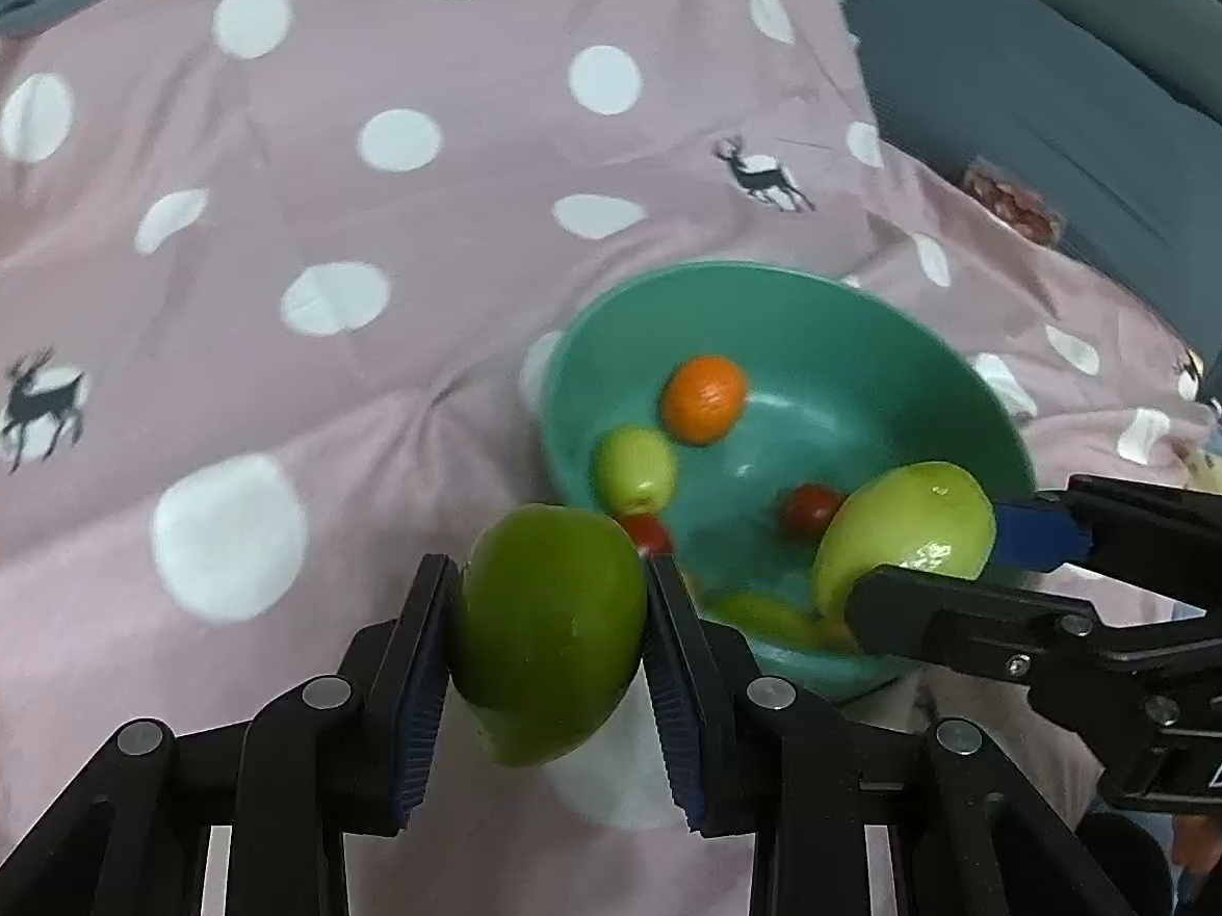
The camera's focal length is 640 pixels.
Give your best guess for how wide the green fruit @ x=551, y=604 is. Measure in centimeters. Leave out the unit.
3.2

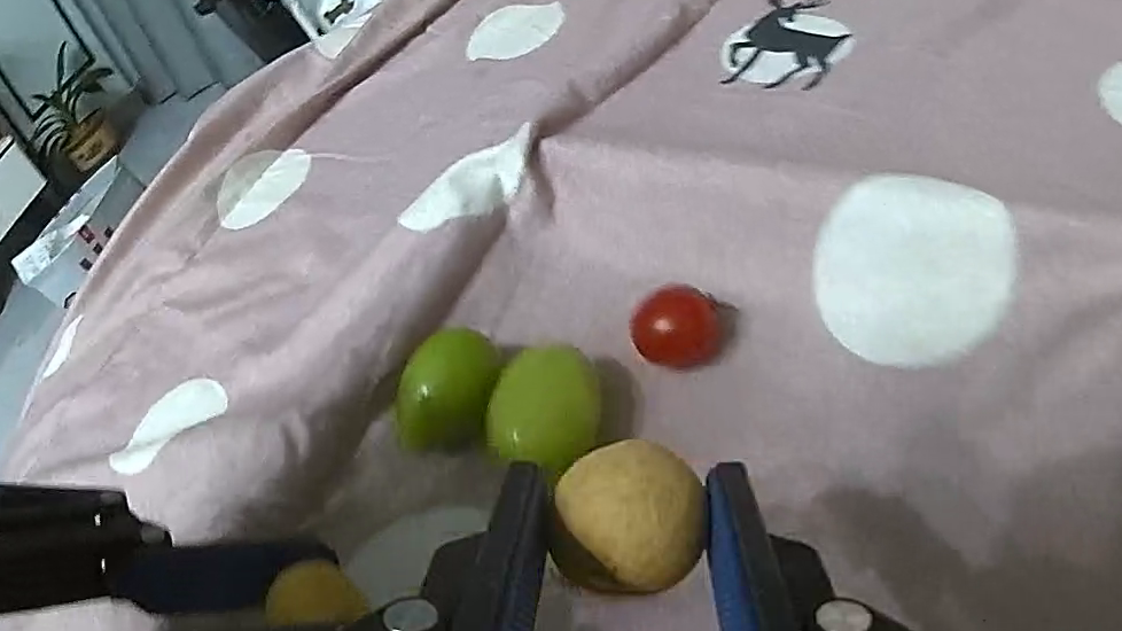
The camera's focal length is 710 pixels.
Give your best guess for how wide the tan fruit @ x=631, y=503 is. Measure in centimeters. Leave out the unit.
2.3

